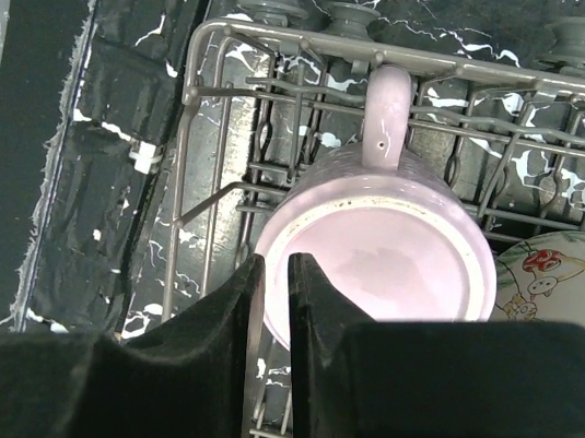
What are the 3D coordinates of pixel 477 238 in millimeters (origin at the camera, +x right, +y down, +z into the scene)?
(71, 8, 164)

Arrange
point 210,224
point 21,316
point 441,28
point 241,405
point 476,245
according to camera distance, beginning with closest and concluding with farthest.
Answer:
point 241,405
point 476,245
point 441,28
point 210,224
point 21,316

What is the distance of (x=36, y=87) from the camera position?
285mm

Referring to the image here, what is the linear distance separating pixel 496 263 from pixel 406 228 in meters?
0.114

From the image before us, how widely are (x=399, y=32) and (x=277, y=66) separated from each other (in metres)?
0.074

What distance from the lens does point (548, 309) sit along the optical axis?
187 mm

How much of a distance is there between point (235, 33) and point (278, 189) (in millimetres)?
119

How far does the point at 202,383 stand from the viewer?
64mm

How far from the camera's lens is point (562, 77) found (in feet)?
0.496

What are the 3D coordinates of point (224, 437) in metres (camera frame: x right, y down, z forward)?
(-0.013, 0.043, 0.084)

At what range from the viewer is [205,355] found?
0.065 m

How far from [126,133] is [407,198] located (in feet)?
0.676

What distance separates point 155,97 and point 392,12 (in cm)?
15.5

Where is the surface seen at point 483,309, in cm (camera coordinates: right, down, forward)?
(7.9, 3.7, 17.5)

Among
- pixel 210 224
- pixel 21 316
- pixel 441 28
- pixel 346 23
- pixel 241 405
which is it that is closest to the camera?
pixel 241 405

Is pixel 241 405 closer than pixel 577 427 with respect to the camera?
No

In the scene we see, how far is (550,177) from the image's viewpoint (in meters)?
0.249

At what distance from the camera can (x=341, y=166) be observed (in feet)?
0.592

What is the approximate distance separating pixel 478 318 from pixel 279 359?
0.172 metres

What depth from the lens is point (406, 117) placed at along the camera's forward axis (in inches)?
6.52

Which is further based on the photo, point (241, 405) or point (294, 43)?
point (294, 43)

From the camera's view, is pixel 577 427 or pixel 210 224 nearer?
pixel 577 427

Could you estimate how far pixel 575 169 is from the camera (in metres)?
0.246
